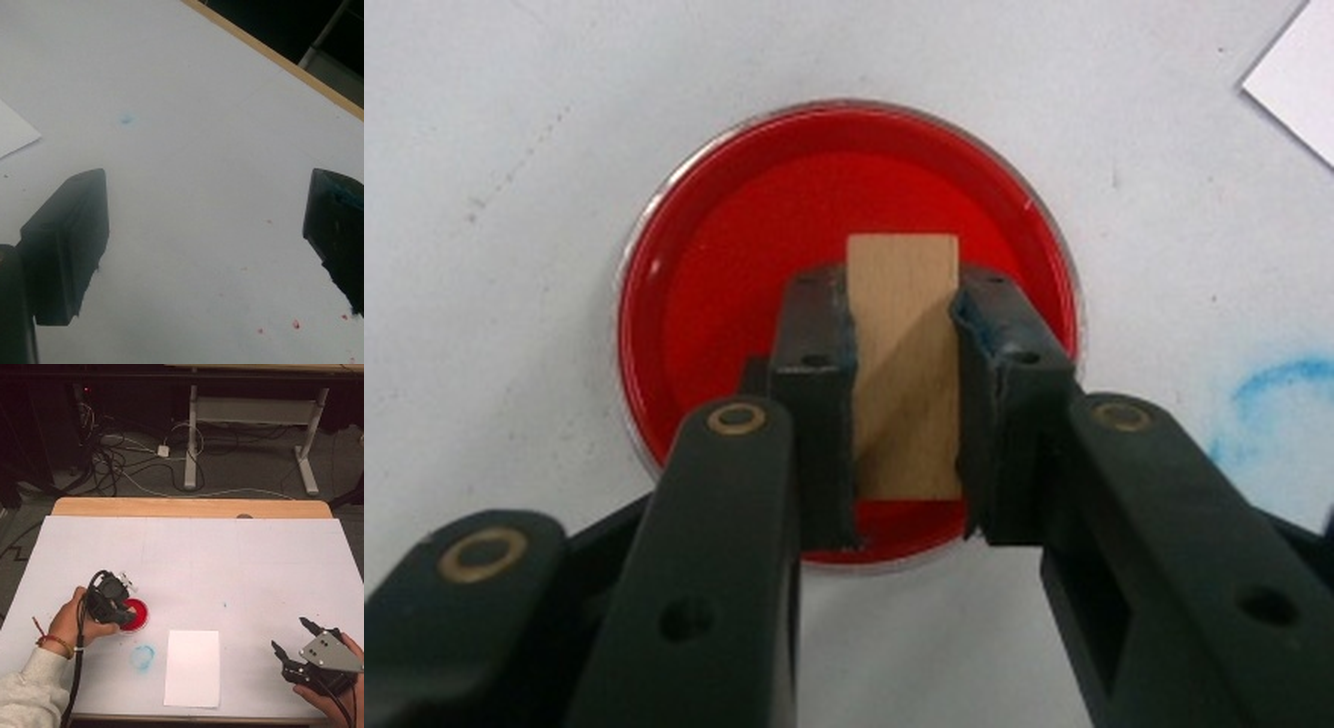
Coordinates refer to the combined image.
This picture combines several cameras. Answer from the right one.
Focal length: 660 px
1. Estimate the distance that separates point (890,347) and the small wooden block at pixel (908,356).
approx. 0.3 cm
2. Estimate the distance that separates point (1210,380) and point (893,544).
approx. 6.9 cm
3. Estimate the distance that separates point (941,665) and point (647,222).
approx. 9.4 cm
